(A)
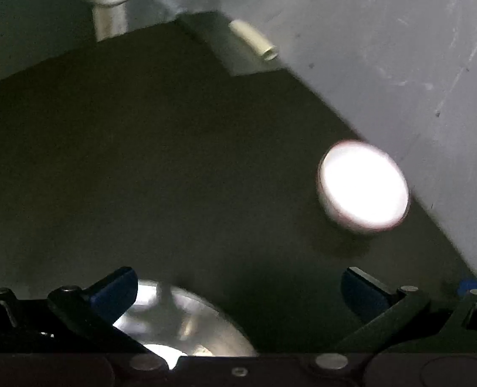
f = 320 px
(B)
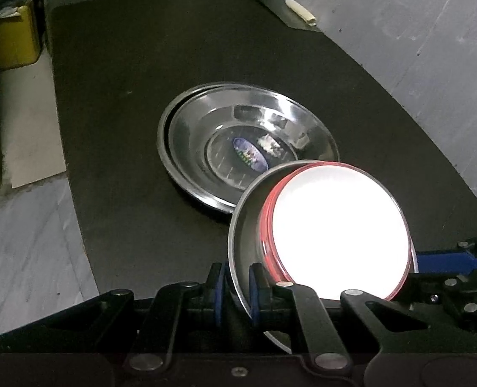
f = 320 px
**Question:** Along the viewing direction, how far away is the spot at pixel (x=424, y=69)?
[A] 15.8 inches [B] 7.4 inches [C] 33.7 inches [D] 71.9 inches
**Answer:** A

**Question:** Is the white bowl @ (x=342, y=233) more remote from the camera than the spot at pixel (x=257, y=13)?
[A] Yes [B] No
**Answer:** B

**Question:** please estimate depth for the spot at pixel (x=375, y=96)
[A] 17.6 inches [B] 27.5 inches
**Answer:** A

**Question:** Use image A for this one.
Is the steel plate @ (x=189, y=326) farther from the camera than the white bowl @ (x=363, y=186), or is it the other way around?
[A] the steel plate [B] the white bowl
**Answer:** B

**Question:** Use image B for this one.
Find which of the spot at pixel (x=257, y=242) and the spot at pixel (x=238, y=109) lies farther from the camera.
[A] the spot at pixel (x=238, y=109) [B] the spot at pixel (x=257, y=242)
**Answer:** A

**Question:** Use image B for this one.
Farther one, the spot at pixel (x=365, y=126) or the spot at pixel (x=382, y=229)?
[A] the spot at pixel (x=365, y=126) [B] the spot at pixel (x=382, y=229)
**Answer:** A

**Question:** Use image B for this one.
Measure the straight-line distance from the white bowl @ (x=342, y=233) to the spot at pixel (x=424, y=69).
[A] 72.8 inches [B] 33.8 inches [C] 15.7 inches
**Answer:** C

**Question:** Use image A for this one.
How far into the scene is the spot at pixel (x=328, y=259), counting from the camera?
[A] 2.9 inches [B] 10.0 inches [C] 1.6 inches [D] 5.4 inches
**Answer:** B

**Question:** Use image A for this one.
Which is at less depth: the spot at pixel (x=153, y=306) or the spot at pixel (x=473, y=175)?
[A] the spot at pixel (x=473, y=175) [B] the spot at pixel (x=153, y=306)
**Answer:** B

